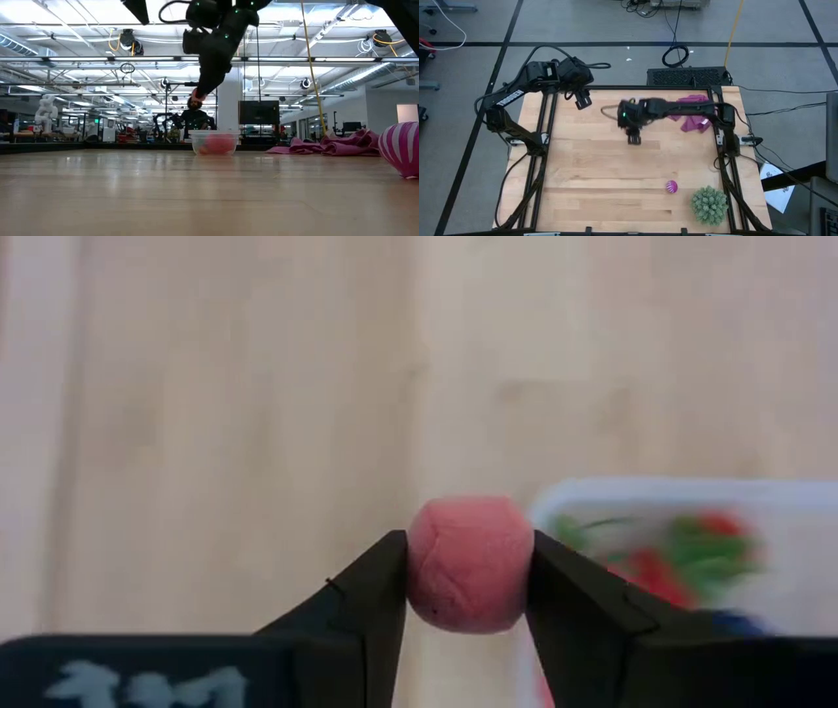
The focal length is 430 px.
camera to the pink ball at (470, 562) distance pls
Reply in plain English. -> The depth at the pink ball at (470, 562) is 8.9 centimetres.
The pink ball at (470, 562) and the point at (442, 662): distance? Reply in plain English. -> The straight-line distance between the pink ball at (470, 562) and the point at (442, 662) is 15.1 centimetres.
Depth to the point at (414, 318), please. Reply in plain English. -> From where the picture was taken, the point at (414, 318) is about 23.3 centimetres away.
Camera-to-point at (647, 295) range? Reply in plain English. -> Looking through the camera, the point at (647, 295) is about 23.3 centimetres away.
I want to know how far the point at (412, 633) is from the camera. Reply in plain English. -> The depth at the point at (412, 633) is 21.9 centimetres.
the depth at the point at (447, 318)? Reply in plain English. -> The distance from the camera to the point at (447, 318) is 23.3 centimetres.
